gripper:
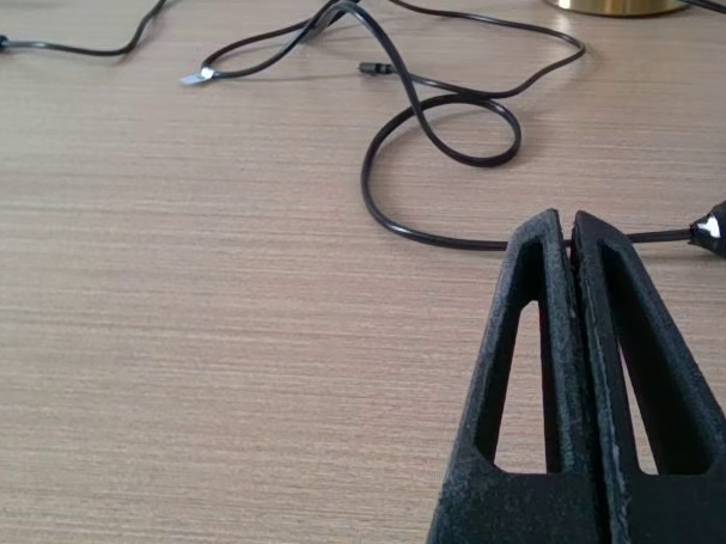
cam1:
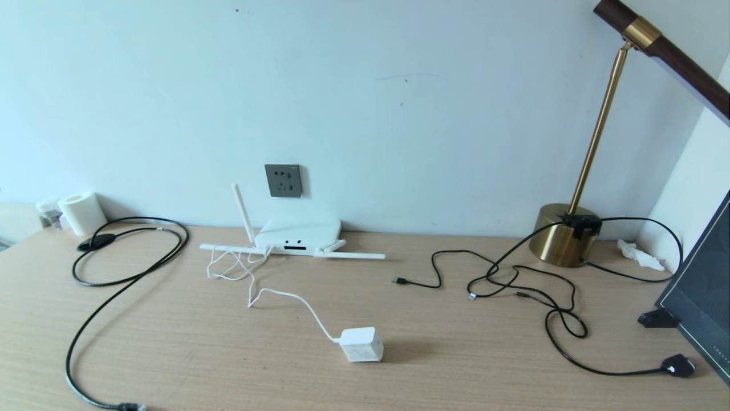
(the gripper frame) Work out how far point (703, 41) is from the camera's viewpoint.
43.7cm
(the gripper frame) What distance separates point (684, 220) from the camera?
30.9cm
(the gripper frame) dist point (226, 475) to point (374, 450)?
4.4cm
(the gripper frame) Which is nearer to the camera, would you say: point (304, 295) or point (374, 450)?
Point (374, 450)
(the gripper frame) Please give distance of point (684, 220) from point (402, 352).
13.8cm
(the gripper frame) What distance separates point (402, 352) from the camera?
26.9cm
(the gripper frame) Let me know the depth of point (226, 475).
23.9cm
